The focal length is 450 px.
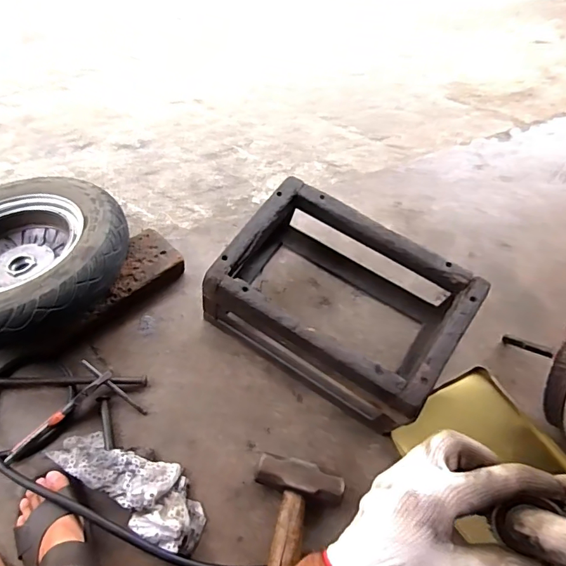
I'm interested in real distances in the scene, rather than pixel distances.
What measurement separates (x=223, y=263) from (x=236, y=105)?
69.8 cm

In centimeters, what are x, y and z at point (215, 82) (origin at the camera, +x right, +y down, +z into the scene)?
(-20.9, -57.4, 133.8)

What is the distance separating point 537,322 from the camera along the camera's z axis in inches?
35.61

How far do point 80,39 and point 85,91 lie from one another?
0.319 meters

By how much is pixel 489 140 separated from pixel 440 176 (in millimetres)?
194

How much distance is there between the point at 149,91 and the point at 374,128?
63.1 centimetres

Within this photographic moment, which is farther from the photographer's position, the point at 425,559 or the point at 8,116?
the point at 8,116

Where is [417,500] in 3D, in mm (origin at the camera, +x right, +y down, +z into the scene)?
(83, 142, 307)

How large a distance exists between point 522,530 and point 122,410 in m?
0.571

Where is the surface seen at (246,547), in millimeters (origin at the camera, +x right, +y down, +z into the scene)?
(-56, 389, 641)

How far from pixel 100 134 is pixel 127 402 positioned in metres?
0.741

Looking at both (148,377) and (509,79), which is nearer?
(148,377)

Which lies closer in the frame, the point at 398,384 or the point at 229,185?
the point at 398,384

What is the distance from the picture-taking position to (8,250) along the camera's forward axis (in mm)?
799

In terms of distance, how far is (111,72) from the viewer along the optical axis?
53.06 inches

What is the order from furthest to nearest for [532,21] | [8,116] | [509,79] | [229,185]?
[532,21], [509,79], [8,116], [229,185]

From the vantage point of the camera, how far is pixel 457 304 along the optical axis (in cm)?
74.0

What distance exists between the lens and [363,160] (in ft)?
3.674

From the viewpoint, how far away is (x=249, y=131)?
1.155 metres

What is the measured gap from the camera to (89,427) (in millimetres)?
680

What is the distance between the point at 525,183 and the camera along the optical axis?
1129mm

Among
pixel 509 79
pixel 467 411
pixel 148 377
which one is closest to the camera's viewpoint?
pixel 148 377

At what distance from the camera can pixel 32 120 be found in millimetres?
1159
